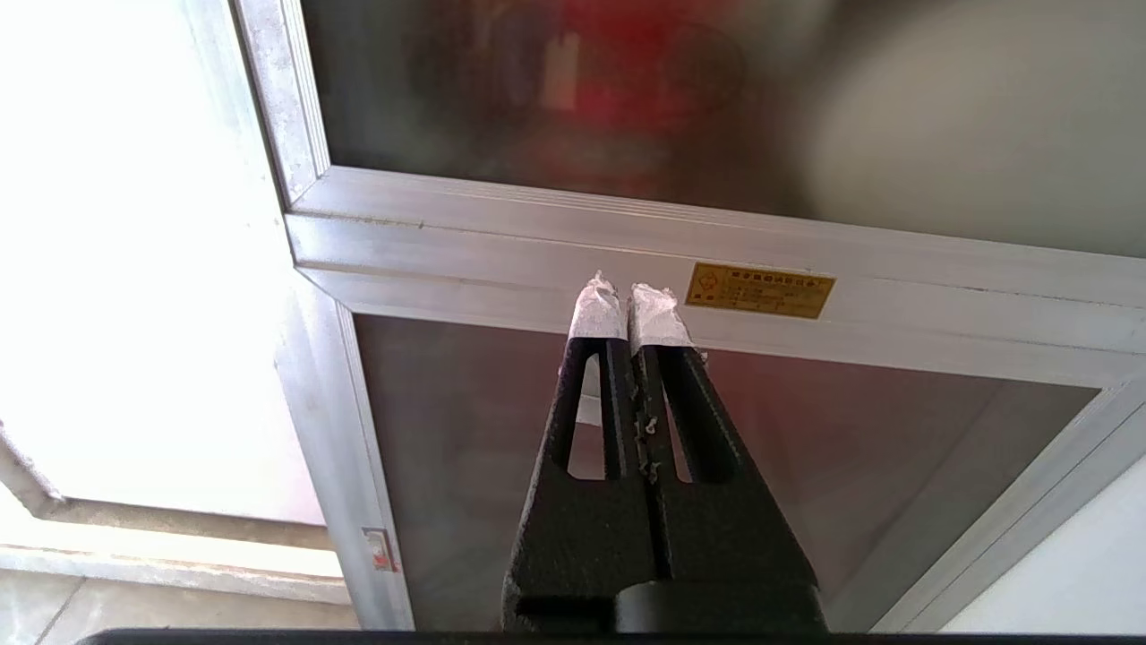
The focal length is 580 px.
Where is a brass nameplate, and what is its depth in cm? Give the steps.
Location: (761, 290)
Opposite edges: (689, 283), (827, 298)
Size in the image = sqrt((827 - 689)**2 + (298 - 283)**2) = 139 px
Physical size ~ 9.0 cm
Depth = focal length * physical size / size in the image = 580 * 9.0 / 139 = 37.6 cm
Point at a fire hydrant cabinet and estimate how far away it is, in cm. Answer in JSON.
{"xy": [303, 377], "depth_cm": 45.0}
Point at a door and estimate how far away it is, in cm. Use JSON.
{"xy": [627, 98], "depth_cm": 31.5}
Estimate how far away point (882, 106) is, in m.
0.317
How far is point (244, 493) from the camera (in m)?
0.962
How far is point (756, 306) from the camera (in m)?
0.380
